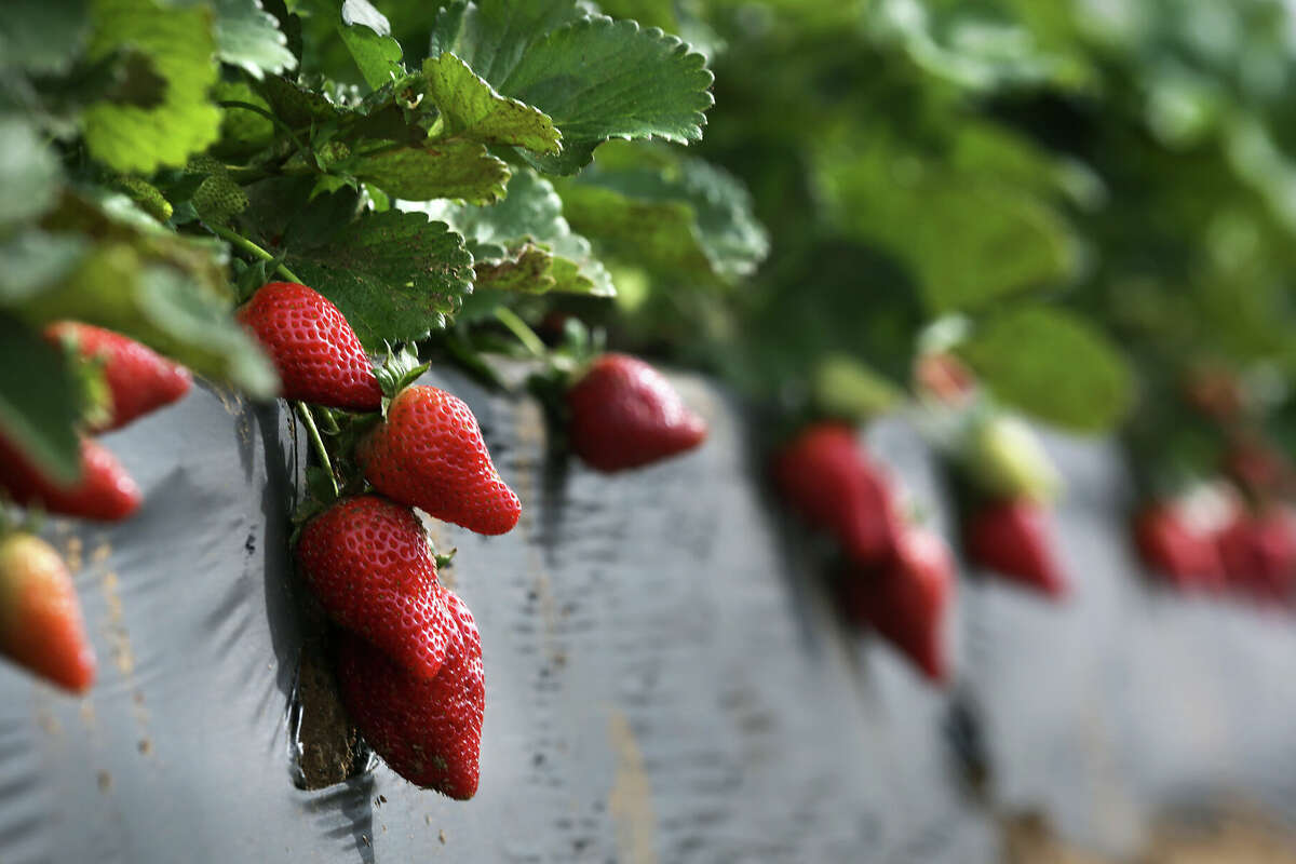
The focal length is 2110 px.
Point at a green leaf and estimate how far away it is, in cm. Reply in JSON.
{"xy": [140, 287], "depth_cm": 37.0}
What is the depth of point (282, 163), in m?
0.492
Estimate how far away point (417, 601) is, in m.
0.471
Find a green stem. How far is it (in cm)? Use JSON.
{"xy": [252, 251], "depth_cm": 48.3}
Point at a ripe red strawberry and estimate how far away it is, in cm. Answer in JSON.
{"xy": [420, 707], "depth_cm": 47.7}
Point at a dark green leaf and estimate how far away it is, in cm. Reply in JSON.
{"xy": [389, 274], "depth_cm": 48.6}
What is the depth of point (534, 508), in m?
0.599
